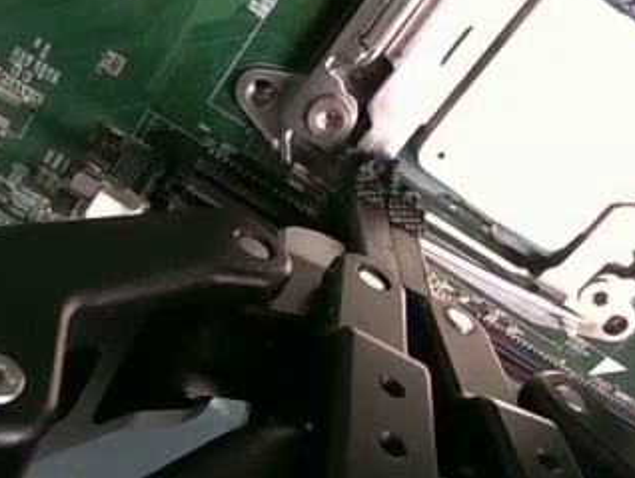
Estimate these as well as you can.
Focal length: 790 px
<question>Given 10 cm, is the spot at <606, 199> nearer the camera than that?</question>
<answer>No.</answer>
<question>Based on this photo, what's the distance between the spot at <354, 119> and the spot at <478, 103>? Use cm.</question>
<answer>2.2 cm.</answer>
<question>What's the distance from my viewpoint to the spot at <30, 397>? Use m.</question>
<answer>0.071 m.</answer>
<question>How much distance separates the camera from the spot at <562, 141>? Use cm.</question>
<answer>14.7 cm.</answer>
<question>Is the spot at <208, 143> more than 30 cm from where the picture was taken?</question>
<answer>No.</answer>
